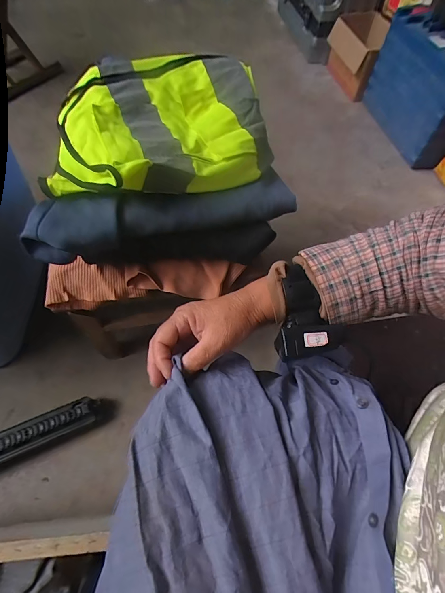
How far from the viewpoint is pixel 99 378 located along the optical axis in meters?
0.738

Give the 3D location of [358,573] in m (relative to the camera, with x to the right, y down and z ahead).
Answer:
(0.113, 0.231, 0.265)

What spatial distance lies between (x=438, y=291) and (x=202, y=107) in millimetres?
388

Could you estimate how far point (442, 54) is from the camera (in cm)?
98.5

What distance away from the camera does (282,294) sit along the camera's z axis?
337 mm

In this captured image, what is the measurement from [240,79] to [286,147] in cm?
84.1

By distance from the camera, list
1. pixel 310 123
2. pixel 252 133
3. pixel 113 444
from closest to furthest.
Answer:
pixel 252 133 < pixel 113 444 < pixel 310 123

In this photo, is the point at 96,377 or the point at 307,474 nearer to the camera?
the point at 307,474

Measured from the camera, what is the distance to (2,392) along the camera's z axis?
0.710m

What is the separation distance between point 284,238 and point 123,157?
687 millimetres

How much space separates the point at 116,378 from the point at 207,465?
53.0 centimetres

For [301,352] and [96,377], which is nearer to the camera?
[301,352]

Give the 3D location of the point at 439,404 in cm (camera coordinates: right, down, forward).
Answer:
(23.2, 11.5, 33.9)

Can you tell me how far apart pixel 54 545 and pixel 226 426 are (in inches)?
8.47

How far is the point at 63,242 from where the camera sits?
1.183 ft

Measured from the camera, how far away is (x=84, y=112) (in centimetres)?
42.5

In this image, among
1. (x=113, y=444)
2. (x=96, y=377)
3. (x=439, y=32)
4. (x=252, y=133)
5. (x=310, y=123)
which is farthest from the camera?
(x=310, y=123)

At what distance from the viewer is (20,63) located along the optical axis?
1.366m

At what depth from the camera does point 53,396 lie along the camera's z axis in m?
0.713

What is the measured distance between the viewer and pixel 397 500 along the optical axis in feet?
0.875

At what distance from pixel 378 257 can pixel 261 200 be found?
0.533 feet

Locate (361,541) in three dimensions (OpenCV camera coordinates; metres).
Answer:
(0.121, 0.213, 0.277)

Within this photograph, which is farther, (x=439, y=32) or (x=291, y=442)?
(x=439, y=32)
